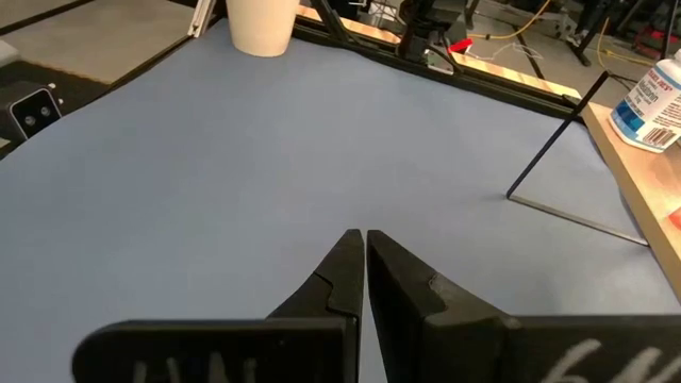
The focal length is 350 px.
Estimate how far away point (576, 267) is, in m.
0.391
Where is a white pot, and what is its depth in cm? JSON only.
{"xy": [261, 17], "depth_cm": 53.0}
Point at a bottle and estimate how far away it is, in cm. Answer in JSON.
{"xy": [644, 118], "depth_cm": 28.9}
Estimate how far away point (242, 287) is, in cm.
29.0
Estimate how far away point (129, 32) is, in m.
2.398
